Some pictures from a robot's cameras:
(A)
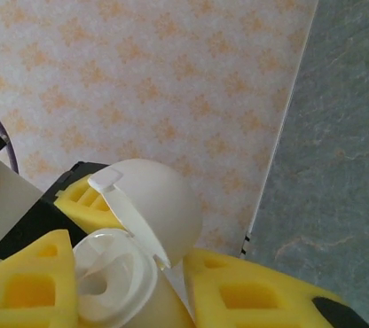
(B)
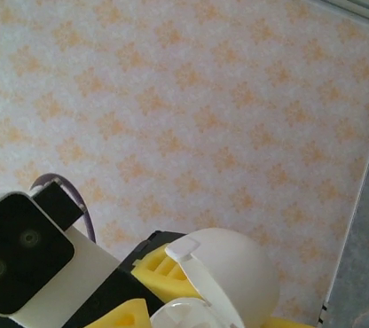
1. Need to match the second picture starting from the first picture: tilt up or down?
up
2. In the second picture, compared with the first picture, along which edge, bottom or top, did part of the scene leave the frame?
bottom
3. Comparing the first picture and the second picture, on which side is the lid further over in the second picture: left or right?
right
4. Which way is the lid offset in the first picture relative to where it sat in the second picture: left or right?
left
